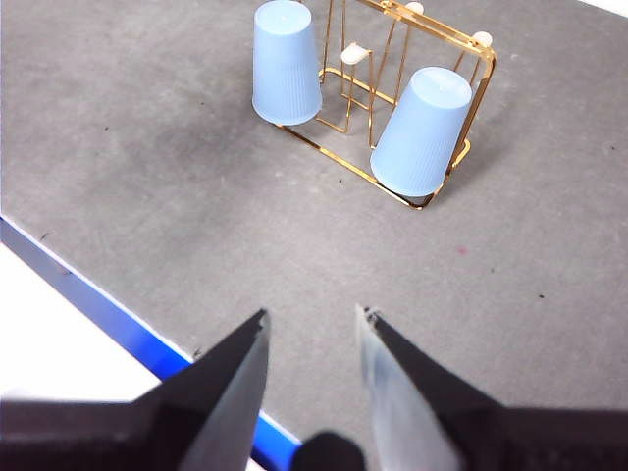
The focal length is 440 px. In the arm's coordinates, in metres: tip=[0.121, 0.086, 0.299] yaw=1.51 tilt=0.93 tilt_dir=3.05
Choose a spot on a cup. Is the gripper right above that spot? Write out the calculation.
Cup: at (287, 87)
Where the gripper would land: (304, 443)
Error right in the image ≈ -0.028 m
Error up in the image ≈ 0.326 m
Image right, in the arm's axes = (cos(yaw), sin(yaw)) = (cos(1.51), sin(1.51)) = (0.061, 0.998)
Image up, in the arm's axes = (-sin(yaw), cos(yaw)) = (-0.998, 0.061)
Move = error right × image right + error up × image up = -0.028 × (0.061, 0.998) + 0.326 × (-0.998, 0.061) = (-0.327, -0.008) m
Target = tip + move = (0.121, 0.086) + (-0.327, -0.008) = (-0.206, 0.078) m
Distance to move = √((-0.327)² + (-0.008)²) = 0.327 m
Lined up (within 0.02 m)? 0.327 ≥ 0.02, so no
